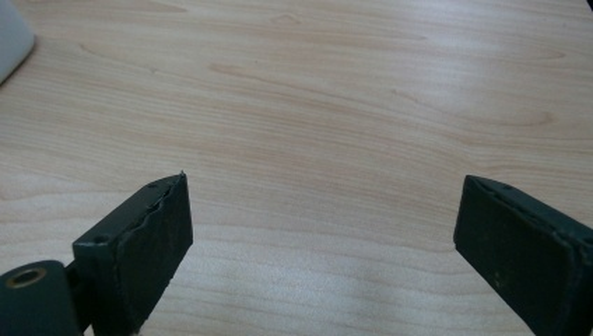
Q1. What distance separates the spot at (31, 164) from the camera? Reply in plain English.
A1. The z-distance from the camera to the spot at (31, 164) is 15.6 centimeters.

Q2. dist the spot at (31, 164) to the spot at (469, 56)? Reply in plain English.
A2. In the real scene, the spot at (31, 164) and the spot at (469, 56) are separated by 27.5 centimeters, point to point.

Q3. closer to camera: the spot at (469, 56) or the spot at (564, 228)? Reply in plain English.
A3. Depth-wise, of the spot at (469, 56) and the spot at (564, 228), the nearer is the spot at (564, 228).

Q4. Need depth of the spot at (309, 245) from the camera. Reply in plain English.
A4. The picture puts the spot at (309, 245) at a depth of 14.1 centimeters.

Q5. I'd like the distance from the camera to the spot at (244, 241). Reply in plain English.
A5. The spot at (244, 241) appears at a camera distance of 14.1 centimeters.

